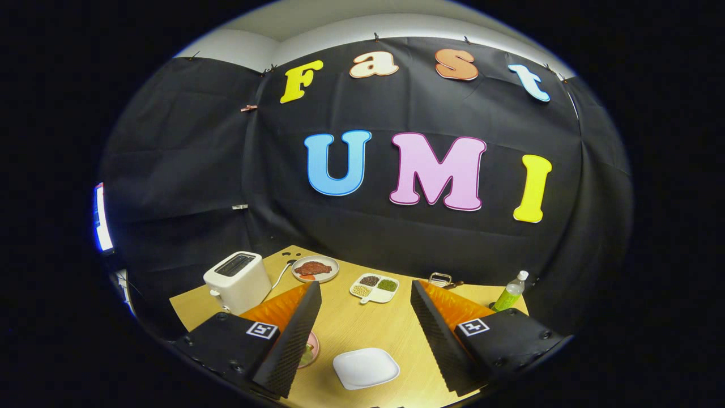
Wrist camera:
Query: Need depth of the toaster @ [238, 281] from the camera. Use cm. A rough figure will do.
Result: It's roughly 37 cm from the lens.
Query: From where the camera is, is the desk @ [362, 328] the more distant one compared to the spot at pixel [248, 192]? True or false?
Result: False.
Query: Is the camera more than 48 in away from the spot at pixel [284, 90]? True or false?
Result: False.
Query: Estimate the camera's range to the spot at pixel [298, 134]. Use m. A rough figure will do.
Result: 0.79 m.
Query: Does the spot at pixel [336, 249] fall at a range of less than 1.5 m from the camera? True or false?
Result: True.
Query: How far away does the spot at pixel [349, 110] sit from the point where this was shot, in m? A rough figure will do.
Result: 0.67 m from the camera.
